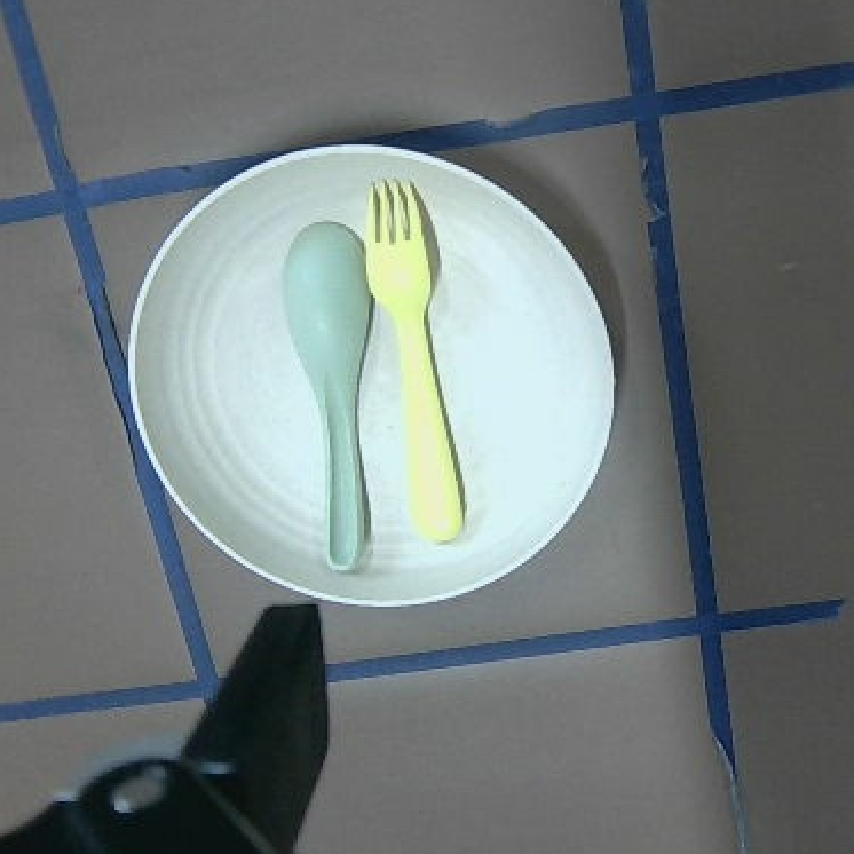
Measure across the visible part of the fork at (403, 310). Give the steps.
True size ≈ 15.8 cm
Opposite edges: (384, 181), (439, 541)
Apparent size = √((439 − 384)² + (541 − 181)²) = 364 px
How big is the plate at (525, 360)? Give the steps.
True size ≈ 19.8 cm
Opposite edges: (131, 375), (612, 375)
Apparent size = 612 − 131 = 481 px
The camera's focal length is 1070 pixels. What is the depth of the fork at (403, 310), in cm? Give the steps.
Distance = focal length × true size / apparent size = 1070 × 15.8 / 364 = 46.4 cm
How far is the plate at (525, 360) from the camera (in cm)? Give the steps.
Distance = focal length × true size / apparent size = 1070 × 19.8 / 481 = 44.0 cm
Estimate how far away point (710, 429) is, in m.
0.472
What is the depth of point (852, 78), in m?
0.425
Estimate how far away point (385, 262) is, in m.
0.432
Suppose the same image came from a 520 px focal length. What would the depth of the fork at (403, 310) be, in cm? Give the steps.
Distance = focal length × true size / apparent size = 520 × 15.8 / 364 = 22.6 cm
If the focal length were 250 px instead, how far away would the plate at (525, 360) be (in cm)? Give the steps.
Distance = focal length × true size / apparent size = 250 × 19.8 / 481 = 10.3 cm
